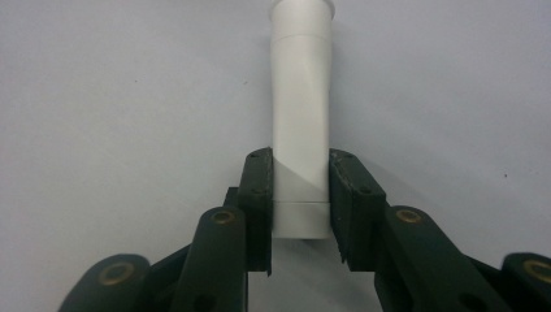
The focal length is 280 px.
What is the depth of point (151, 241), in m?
0.116
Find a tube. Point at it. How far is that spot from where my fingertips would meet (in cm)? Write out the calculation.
Where the fingertips would meet: at (297, 177), depth ≈ 11.2 cm
Tube: at (299, 117), depth ≈ 8.8 cm
Ahead = object depth − fingertip depth = 8.8 − 11.2 = -2.4 cm
Right of the fingertips ≈ -0.1 cm
Down from the fingertips ≈ -2.0 cm
Straight-line distance = √(ahead² + right² + down²) = √((-2.4)² + (-0.1)² + (-2.0)²) = 3.1 cm
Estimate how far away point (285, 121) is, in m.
0.088
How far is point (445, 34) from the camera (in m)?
0.122
